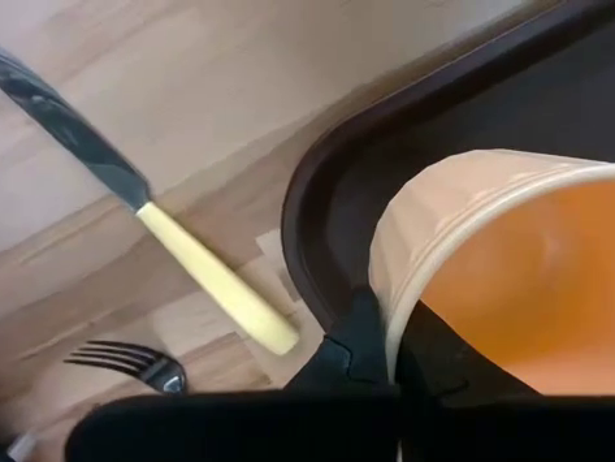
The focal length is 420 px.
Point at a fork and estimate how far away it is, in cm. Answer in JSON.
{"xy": [130, 358], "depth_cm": 24.9}
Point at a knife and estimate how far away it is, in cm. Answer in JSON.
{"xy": [31, 93], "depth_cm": 19.7}
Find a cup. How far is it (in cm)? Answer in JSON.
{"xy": [587, 262], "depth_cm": 15.0}
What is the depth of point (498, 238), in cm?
16.7
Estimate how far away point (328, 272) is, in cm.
22.7
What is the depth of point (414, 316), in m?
0.087
